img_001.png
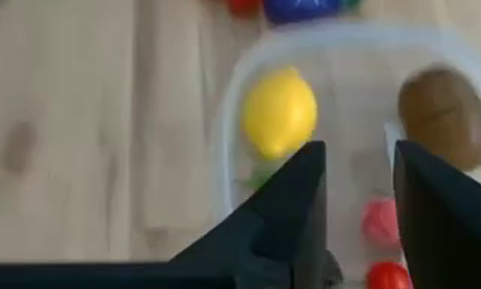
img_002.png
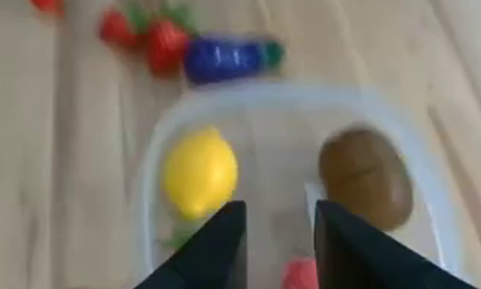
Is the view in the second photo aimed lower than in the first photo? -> No
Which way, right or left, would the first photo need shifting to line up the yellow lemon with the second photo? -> Left
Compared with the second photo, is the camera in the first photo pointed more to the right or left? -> Left
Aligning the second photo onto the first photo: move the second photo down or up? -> Up
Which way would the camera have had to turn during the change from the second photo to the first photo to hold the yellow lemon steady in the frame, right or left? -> Right
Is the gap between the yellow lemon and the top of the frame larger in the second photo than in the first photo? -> Yes
